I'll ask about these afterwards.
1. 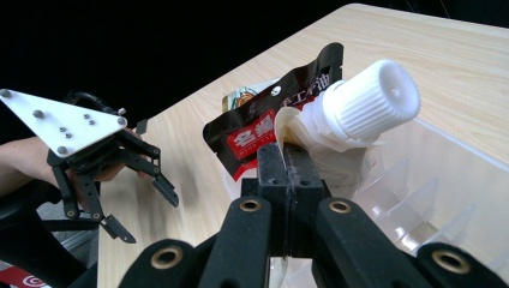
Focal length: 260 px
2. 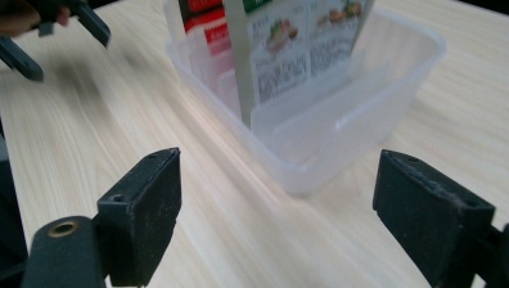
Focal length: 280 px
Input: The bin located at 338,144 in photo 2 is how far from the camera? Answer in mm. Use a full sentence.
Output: From the lens, the bin located at 338,144 in photo 2 is about 190 millimeters away.
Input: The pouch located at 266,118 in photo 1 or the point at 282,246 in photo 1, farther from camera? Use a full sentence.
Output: Between the pouch located at 266,118 in photo 1 and the point at 282,246 in photo 1, the object deeper in the scene is the pouch located at 266,118 in photo 1.
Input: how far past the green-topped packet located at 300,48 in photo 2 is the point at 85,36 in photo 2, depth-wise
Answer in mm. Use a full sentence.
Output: Measured from the camera, the point at 85,36 in photo 2 sits behind the green-topped packet located at 300,48 in photo 2 by 218 millimeters.
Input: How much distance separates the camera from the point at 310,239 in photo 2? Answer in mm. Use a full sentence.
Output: From where the picture was taken, the point at 310,239 in photo 2 is about 207 millimeters away.
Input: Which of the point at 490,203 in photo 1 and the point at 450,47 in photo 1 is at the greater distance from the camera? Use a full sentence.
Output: Looking at the point at 490,203 in photo 1 and the point at 450,47 in photo 1, the one further back is the point at 450,47 in photo 1.
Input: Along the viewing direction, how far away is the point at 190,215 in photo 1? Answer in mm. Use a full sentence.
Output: Relative to the camera, the point at 190,215 in photo 1 sits at a depth of 313 millimeters.
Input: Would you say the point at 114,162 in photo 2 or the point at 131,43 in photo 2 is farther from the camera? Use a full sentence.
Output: Of the point at 114,162 in photo 2 and the point at 131,43 in photo 2, the camera is farther from the point at 131,43 in photo 2.
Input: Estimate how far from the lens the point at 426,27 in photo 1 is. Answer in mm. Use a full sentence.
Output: Relative to the camera, the point at 426,27 in photo 1 sits at a depth of 409 millimeters.
